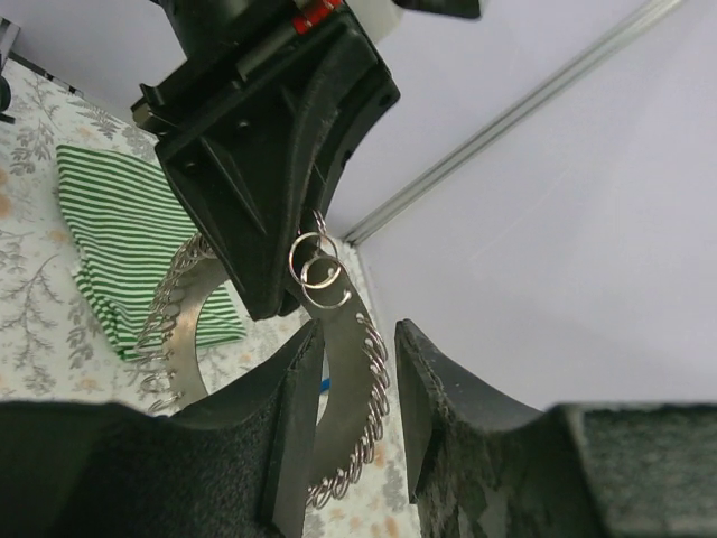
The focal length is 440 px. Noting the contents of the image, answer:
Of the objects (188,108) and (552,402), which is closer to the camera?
(188,108)

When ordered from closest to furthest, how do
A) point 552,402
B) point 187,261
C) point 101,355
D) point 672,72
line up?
point 187,261 < point 101,355 < point 552,402 < point 672,72

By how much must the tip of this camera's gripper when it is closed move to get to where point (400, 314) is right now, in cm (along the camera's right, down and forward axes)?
(8.5, 7.0, 82.0)

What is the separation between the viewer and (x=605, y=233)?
72.9cm

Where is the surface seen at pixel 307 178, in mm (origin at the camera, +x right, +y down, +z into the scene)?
(-23, -39, 182)

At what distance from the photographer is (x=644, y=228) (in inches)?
27.31

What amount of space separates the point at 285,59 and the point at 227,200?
6.1 centimetres

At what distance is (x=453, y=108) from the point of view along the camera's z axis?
877mm

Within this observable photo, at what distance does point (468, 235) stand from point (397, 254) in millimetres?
184

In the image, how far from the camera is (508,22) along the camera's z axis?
0.760 m

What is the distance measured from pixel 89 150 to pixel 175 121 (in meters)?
0.449

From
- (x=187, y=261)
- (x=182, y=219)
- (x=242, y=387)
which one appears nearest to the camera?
(x=242, y=387)

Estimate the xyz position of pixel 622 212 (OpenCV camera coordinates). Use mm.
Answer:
(432, -102, 722)

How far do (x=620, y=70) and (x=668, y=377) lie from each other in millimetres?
561

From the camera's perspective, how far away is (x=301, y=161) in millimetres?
175

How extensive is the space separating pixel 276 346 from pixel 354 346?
50.5 cm

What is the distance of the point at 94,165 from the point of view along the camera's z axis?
541mm

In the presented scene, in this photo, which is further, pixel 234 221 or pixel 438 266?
pixel 438 266

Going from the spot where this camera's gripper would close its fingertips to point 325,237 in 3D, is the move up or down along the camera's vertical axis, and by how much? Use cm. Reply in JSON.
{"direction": "up", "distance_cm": 3.4}

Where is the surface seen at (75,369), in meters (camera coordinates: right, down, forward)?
(-0.281, 0.093, 0.425)

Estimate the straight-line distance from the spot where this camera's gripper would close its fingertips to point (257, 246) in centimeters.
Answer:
6.3

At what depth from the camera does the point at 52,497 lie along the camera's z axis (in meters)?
0.030

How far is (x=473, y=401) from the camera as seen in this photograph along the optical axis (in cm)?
8.0

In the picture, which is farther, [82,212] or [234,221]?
[82,212]

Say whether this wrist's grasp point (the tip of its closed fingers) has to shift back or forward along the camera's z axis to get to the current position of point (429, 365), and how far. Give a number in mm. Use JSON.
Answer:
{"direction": "back", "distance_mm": 49}

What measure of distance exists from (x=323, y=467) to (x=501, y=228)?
2.463 feet

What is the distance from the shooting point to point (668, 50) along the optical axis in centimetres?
76.1
